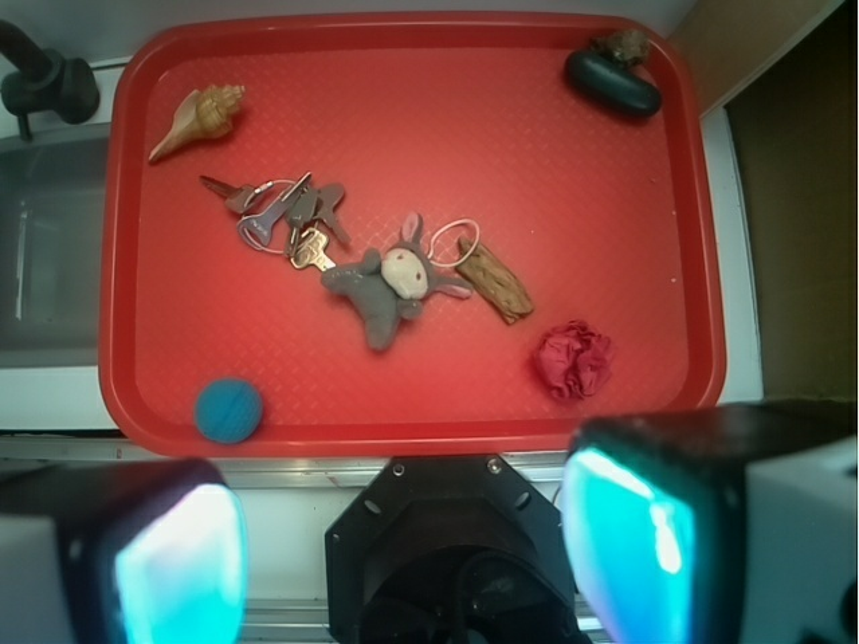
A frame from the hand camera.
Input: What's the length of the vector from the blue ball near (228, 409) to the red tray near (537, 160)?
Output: 27.0 cm
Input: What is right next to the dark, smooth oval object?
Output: A rough brown lump
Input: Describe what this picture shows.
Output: A red tray seen from above holds a shell, a bunch of keys, a grey plush animal, a piece of wood, a blue ball, a crumpled pinkish-red ball, a dark smooth oval object and a rough brown lump, with a gripper at the bottom of the view.
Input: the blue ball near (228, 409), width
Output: 4.2 cm
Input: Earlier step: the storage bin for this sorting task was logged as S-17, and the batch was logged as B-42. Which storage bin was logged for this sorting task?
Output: The storage bin was logged as S-17.
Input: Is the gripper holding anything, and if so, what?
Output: Nothing, it looks empty
